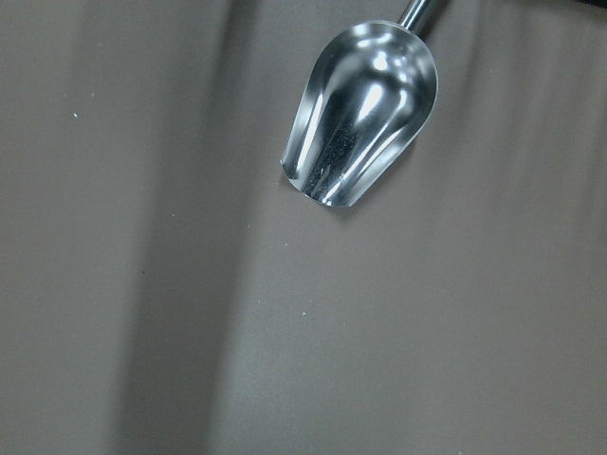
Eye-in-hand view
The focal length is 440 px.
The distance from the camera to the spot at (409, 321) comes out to 38.4 centimetres.
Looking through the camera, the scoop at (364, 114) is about 34.1 centimetres away.
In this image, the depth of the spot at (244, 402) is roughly 39.3 centimetres.
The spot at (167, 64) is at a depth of 37.1 centimetres.
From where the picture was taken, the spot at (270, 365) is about 39.0 centimetres away.
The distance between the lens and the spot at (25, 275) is 38.7 centimetres.
